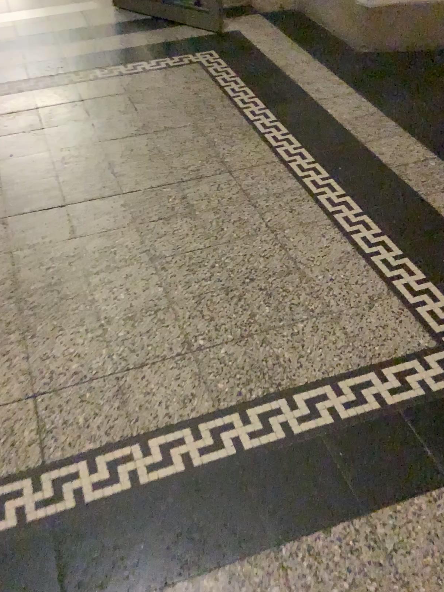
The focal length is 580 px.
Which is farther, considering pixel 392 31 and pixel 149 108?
pixel 392 31

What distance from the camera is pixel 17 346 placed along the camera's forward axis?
1.55m

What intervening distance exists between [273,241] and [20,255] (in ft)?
2.63

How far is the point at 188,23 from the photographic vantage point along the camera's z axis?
3336 millimetres

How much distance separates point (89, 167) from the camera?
87.6 inches

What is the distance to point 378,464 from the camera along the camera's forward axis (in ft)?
4.15

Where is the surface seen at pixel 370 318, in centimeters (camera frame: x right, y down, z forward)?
(40, 6, 159)

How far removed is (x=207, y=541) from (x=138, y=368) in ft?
1.60

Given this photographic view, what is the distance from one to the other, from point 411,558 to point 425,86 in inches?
86.1

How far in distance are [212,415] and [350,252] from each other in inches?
28.7

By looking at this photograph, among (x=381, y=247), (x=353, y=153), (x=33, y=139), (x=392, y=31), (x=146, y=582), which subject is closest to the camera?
(x=146, y=582)

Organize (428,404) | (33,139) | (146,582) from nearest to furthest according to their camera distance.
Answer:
1. (146,582)
2. (428,404)
3. (33,139)

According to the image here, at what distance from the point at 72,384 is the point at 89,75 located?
1.94 m

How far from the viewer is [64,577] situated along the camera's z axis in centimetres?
110

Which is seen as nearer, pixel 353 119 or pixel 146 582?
pixel 146 582

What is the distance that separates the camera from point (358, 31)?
116 inches

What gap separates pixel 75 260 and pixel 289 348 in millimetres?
738

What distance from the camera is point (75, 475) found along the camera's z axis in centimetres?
126

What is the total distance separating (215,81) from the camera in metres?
2.79

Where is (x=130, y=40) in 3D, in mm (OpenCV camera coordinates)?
(-499, -1392, 3196)

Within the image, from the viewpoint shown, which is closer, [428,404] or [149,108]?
[428,404]

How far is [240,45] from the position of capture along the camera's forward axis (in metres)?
3.11

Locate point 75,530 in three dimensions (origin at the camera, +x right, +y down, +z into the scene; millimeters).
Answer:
(-296, 473, 1170)
